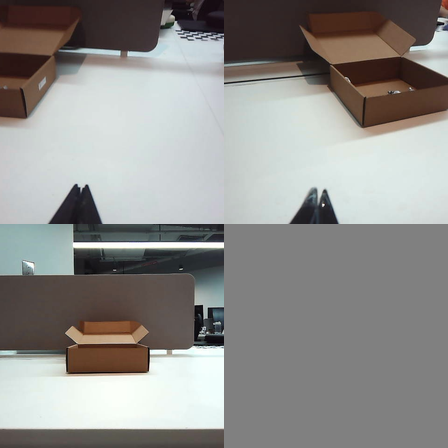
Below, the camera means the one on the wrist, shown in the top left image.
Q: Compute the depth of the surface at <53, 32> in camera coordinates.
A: 60.9 cm.
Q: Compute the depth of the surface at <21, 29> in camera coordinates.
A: 62.4 cm.
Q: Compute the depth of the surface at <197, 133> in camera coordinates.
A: 37.4 cm.
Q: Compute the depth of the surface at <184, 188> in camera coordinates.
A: 27.5 cm.
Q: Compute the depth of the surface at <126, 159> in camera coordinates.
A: 31.2 cm.
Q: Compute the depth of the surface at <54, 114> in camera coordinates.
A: 40.1 cm.
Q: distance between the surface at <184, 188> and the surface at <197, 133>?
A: 12.8 cm.
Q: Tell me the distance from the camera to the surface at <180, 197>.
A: 26.4 cm.
